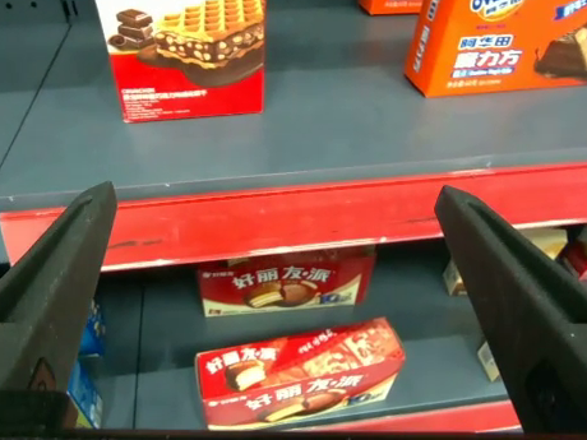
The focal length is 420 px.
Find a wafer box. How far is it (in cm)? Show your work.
Location: (184, 26)
Endpoints: (109, 51), (263, 51)
Apparent size = 263 - 109 = 154 px
Real size ≈ 10.3 cm
Depth = focal length · real size / apparent size = 420 · 10.3 / 154 = 28.1 cm
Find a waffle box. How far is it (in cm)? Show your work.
Location: (274, 381)
Endpoints: (202, 396), (403, 357)
Apparent size = √((403 - 202)² + (396 - 357)²) = 205 px
Real size ≈ 24.9 cm
Depth = focal length · real size / apparent size = 420 · 24.9 / 205 = 51.0 cm
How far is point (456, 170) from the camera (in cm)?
26.5
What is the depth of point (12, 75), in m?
0.359
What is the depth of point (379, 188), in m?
0.259
